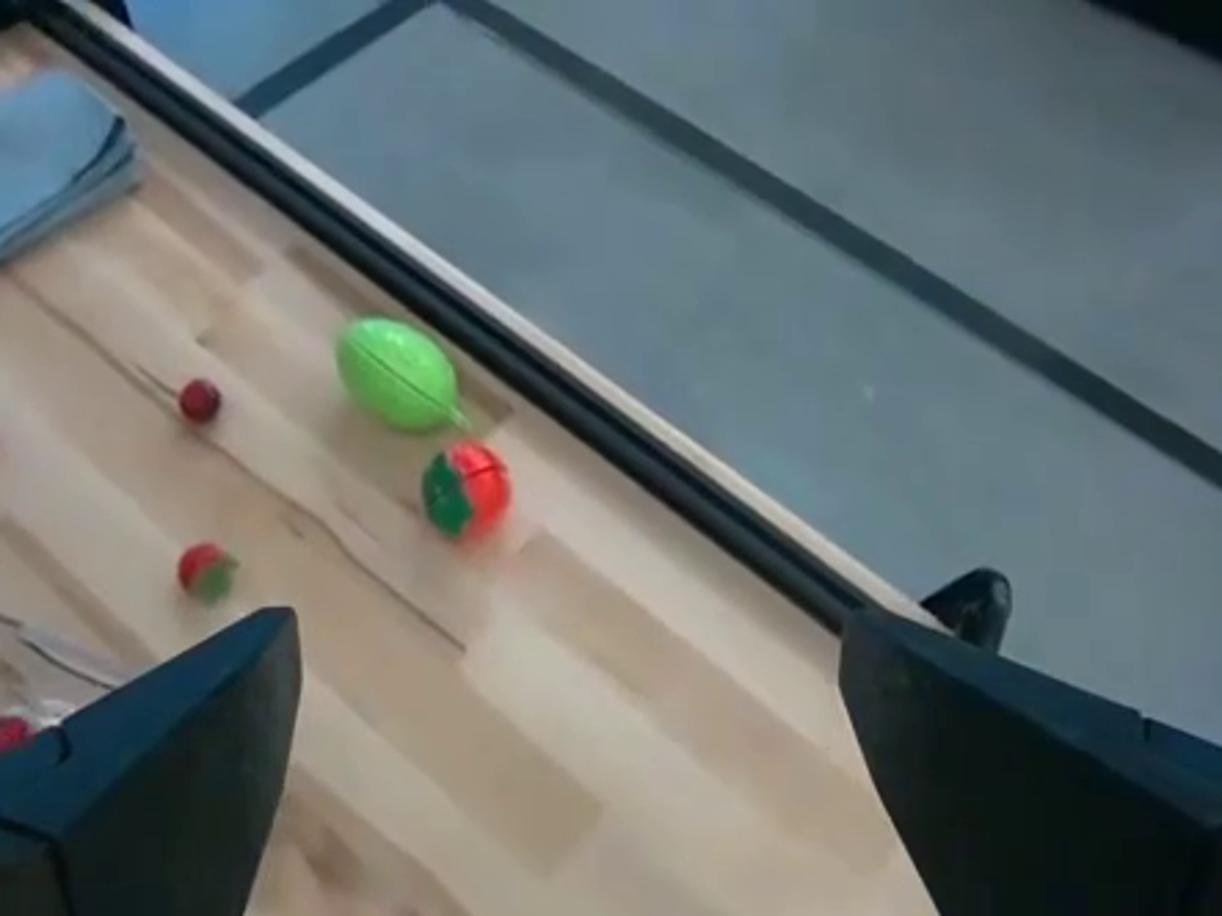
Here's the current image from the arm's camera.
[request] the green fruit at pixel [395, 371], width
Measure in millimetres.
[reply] 47mm
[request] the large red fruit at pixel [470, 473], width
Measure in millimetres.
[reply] 44mm
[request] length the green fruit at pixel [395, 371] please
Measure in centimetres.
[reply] 7.4cm
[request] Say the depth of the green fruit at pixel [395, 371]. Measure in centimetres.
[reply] 45.8cm
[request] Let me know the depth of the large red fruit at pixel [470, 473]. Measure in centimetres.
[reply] 43.2cm
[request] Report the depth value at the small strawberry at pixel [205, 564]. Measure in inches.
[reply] 16.7in
